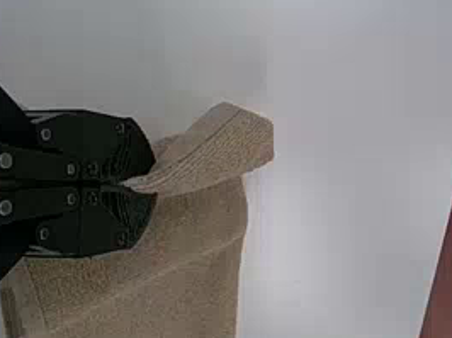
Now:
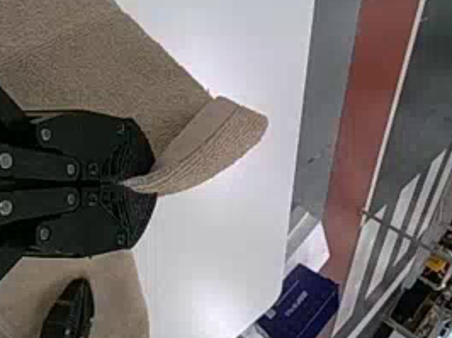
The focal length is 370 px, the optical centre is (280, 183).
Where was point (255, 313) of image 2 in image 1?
out of view
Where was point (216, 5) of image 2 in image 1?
[369, 206]
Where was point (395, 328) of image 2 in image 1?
out of view
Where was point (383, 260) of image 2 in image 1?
out of view
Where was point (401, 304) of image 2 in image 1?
out of view
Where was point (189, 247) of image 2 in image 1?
out of view
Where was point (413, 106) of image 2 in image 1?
out of view
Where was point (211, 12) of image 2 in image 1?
[364, 212]
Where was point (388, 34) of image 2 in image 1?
out of view
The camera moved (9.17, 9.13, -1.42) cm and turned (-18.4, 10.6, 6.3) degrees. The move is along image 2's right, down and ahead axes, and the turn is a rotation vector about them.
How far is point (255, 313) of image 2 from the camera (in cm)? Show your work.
Same point in image 1: out of view, so can't triangulate
Depth by eye ≈ 89.2 cm
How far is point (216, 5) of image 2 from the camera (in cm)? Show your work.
Same point in image 1: (369, 206)
Lens distortion: small
Corrected for the turn = (369, 206) rotated by (18.4, -10.6, -6.3) degrees = (296, 79)
Shift in x = 296 - 216 = 80 px
Pixels from centre = 296 - 280 = 16 px
Depth = (focal length * move right - pixels from centre * move ahead) / shift = (370 * 9.17 - 16 * (-1.42)) / 80 = (3392.9 - (-22.72)) / 80 = 3415.62 / 80 = 42.7 cm
